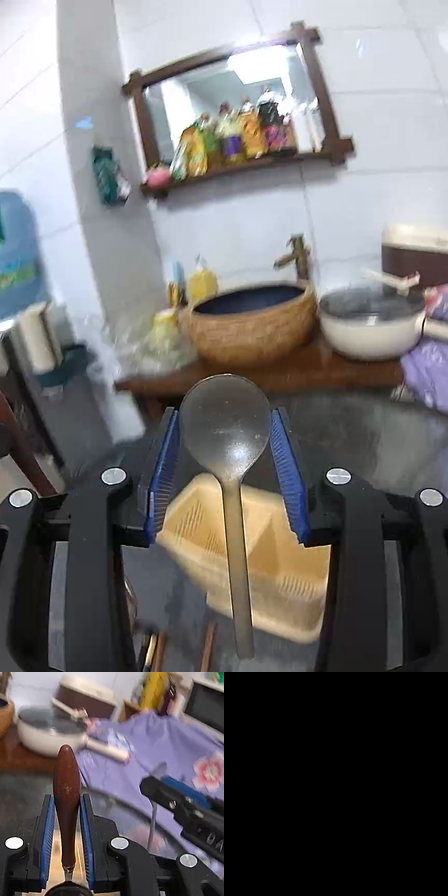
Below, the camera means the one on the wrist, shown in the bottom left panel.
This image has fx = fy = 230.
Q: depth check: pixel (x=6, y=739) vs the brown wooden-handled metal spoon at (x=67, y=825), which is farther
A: pixel (x=6, y=739)
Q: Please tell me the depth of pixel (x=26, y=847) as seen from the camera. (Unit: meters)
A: 0.08
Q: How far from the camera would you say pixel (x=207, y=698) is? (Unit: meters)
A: 0.98
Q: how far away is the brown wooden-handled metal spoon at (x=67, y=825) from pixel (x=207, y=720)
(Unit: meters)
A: 1.05
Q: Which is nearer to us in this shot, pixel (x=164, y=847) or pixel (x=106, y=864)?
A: pixel (x=106, y=864)
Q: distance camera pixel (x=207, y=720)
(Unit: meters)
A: 0.99
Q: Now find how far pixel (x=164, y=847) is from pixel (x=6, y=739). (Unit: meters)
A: 0.71
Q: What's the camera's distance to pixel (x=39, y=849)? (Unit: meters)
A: 0.08
